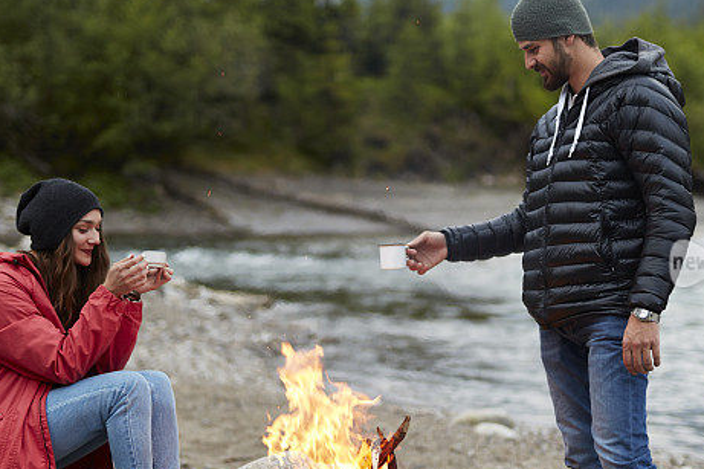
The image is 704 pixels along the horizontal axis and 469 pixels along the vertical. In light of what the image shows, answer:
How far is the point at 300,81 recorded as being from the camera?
44202mm

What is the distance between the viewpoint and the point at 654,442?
8.61 metres

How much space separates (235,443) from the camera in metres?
7.73

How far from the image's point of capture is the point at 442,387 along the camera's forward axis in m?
11.1

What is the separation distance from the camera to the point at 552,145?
3.76 meters

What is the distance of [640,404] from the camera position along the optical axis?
11.5 feet

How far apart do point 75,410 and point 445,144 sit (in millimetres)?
45057

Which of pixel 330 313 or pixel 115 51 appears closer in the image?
pixel 330 313

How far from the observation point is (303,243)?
29.4 m

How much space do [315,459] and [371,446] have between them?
0.47 metres

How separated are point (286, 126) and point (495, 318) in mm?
28830

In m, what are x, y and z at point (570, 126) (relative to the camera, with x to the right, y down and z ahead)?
(0.81, -0.40, 3.70)

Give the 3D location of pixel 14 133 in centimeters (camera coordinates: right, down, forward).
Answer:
(-1114, -332, 3383)

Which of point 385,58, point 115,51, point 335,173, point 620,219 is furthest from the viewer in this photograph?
point 385,58

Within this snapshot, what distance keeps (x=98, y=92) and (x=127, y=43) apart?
2.23 metres

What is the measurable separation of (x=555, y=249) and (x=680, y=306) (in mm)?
14930

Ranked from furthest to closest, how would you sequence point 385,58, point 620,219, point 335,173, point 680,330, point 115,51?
point 385,58 → point 335,173 → point 115,51 → point 680,330 → point 620,219

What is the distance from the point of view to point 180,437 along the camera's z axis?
7.79m

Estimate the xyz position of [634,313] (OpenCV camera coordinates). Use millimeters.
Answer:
(955, 268, 3349)

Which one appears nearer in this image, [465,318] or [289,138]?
[465,318]

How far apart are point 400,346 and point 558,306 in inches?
398

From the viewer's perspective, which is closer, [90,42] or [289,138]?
[90,42]

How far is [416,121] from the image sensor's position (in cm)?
4787
